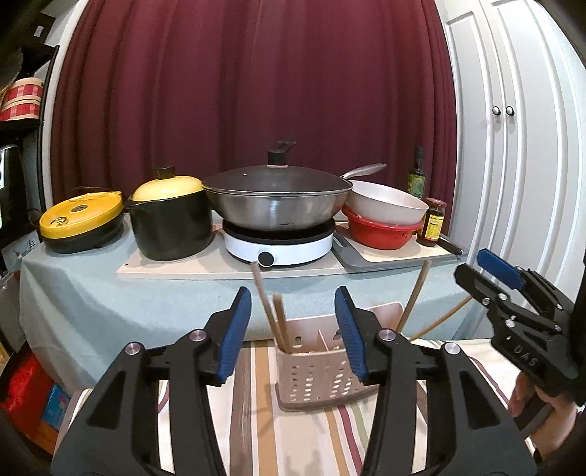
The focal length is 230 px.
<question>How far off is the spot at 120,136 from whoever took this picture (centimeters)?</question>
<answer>62.2 centimeters from the camera.</answer>
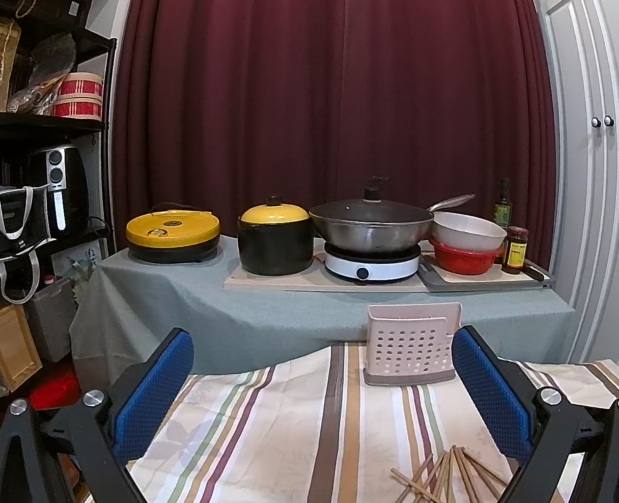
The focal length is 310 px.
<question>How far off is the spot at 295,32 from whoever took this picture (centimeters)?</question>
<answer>96.3 centimeters from the camera.</answer>
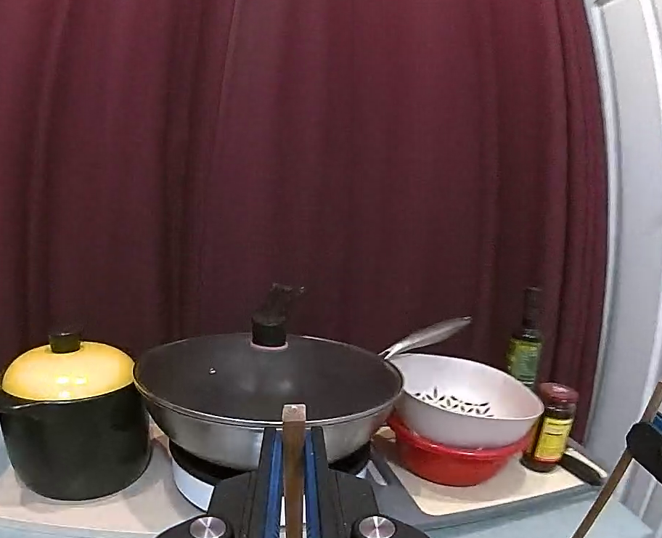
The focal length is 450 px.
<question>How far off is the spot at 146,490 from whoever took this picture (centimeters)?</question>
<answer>48.2 centimeters from the camera.</answer>
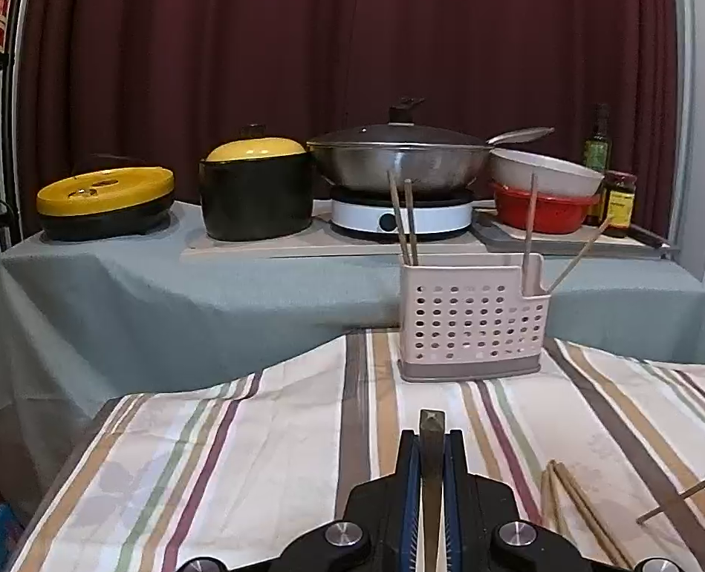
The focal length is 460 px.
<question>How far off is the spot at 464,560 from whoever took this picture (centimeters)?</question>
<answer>6.9 centimeters from the camera.</answer>
